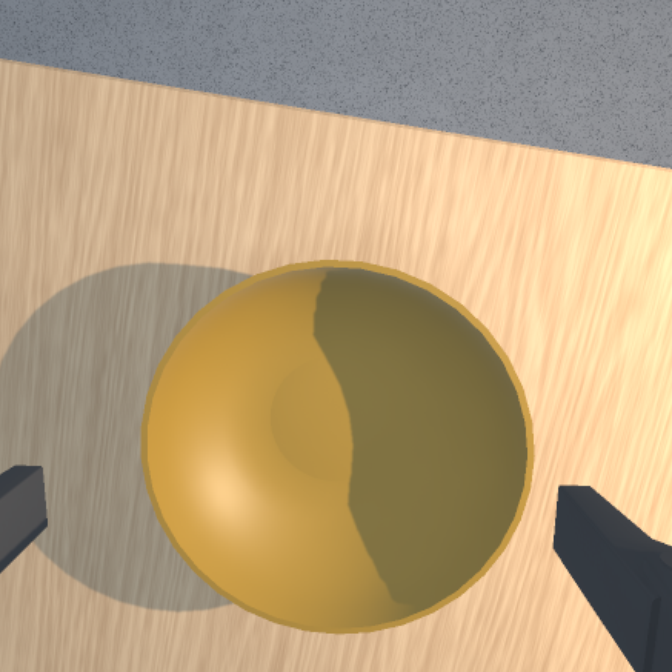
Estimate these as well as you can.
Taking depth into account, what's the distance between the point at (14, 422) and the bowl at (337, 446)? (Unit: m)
0.184

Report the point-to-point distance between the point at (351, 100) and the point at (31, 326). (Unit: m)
0.822

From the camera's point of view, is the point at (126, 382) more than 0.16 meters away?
Yes

